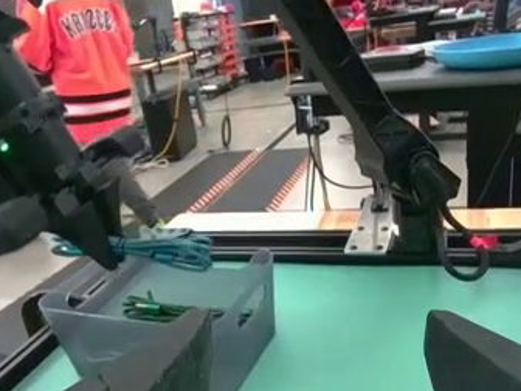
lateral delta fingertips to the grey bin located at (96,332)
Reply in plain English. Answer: I need to move sideways to line up with the grey bin located at (96,332), and the move is 6.6 in left.
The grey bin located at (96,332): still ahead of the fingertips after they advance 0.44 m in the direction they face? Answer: no
